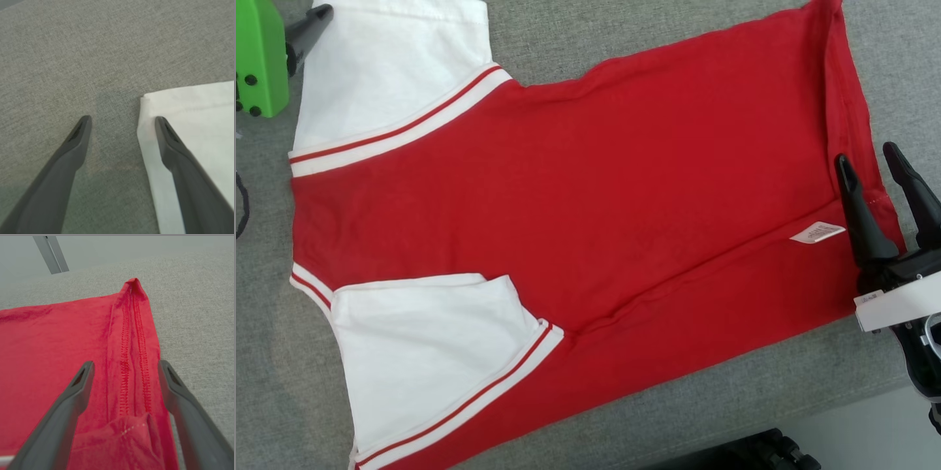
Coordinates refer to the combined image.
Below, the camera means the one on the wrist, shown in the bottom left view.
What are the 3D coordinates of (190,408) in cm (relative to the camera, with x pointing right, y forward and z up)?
(3.2, 6.9, -2.4)

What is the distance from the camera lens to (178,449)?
9.3cm

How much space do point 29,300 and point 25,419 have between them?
19.1 cm

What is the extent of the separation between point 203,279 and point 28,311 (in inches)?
8.92

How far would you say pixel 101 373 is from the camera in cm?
13.0

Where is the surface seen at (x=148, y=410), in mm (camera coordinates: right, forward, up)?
(21, 107, -38)

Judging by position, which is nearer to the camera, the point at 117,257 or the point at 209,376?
the point at 209,376

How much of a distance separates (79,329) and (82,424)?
96 mm

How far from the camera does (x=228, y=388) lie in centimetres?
10.9

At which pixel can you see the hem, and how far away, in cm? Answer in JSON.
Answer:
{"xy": [134, 349], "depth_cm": 13.7}

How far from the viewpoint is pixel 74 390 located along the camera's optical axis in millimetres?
81

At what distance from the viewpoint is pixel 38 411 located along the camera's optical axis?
12.0cm

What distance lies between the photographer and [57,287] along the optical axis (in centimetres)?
25.8

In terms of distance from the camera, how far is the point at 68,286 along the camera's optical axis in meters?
0.252

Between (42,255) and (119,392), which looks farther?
(42,255)

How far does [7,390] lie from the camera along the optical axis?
5.41 inches

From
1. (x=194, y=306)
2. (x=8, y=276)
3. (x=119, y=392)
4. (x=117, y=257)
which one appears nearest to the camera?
(x=119, y=392)
